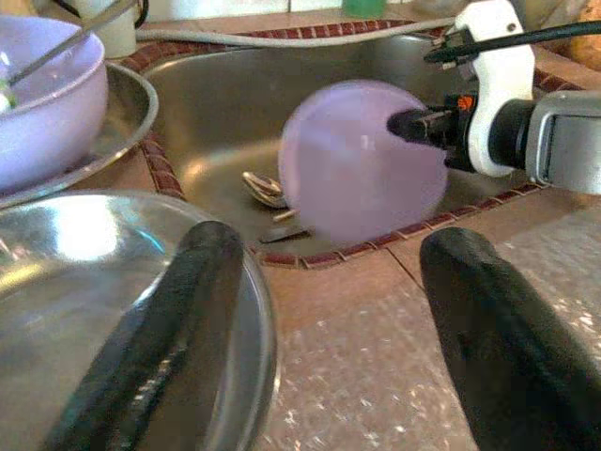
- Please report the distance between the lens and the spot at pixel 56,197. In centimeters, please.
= 16.9
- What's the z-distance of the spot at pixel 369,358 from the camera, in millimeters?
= 160
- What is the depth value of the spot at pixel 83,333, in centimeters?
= 16.1
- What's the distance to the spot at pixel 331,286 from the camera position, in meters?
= 0.186
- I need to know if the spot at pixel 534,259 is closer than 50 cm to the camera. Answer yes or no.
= yes
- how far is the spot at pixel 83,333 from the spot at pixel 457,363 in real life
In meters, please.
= 0.152
